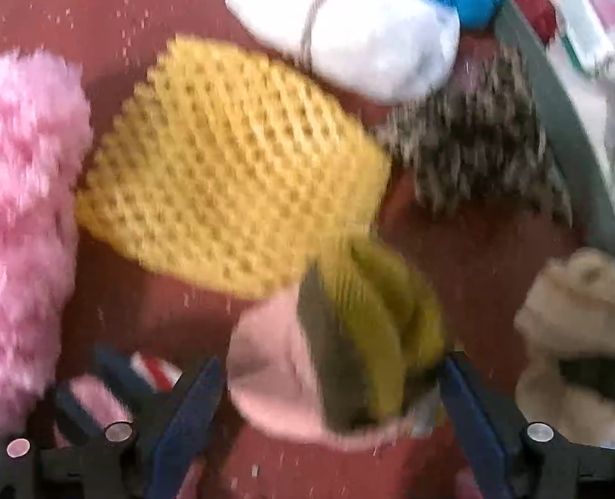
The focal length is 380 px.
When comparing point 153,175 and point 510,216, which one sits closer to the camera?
point 153,175

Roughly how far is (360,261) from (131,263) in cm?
9.6

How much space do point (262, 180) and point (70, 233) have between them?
0.080 m

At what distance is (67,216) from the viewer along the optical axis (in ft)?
0.411

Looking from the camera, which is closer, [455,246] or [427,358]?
[427,358]

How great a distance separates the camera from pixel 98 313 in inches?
5.37

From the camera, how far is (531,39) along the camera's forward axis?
0.560 feet

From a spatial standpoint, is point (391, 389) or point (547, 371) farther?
point (547, 371)

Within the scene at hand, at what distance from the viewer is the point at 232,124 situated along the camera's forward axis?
138 mm

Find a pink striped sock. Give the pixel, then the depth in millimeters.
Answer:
(97, 390), 94 millimeters

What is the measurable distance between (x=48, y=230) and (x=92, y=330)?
4.6 cm

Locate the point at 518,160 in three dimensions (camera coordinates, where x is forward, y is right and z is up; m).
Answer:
(0.142, 0.091, 0.040)

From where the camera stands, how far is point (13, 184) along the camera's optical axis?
0.093 metres

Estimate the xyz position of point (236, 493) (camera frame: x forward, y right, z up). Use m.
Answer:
(0.127, -0.030, -0.097)

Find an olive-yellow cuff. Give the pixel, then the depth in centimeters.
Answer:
(340, 354), 9.2 centimeters

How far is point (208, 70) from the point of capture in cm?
13.5

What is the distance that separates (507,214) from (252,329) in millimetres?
132

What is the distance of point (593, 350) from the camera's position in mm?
95

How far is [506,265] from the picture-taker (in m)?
0.160
